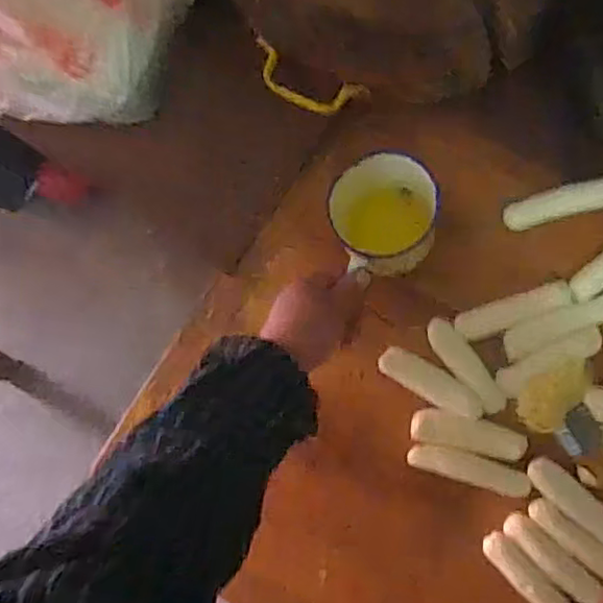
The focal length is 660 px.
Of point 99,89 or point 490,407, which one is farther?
point 99,89

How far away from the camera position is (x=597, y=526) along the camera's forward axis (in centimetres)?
54.0

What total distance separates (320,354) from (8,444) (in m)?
1.37

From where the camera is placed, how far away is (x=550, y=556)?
21.66 inches

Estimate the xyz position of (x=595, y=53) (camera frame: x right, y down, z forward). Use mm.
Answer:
(273, -226, 588)

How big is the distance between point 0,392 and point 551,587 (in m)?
1.41

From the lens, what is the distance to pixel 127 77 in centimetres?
66.5

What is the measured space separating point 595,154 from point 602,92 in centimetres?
5.6

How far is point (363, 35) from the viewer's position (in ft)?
2.04

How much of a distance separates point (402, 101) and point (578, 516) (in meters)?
0.42

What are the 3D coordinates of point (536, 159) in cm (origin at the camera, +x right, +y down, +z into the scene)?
(23.2, -13.7, 62.2)

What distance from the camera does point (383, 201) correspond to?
2.093 ft

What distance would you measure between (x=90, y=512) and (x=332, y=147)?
42.0cm

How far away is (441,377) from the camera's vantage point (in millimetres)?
604

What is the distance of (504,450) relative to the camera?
0.57 m

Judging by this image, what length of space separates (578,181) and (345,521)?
0.40 m

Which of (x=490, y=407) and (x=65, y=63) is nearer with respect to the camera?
(x=490, y=407)

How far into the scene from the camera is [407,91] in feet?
2.08

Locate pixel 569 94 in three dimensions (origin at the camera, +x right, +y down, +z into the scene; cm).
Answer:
(25.6, -19.3, 60.4)

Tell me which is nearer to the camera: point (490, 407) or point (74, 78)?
point (490, 407)

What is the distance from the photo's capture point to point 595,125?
1.975ft
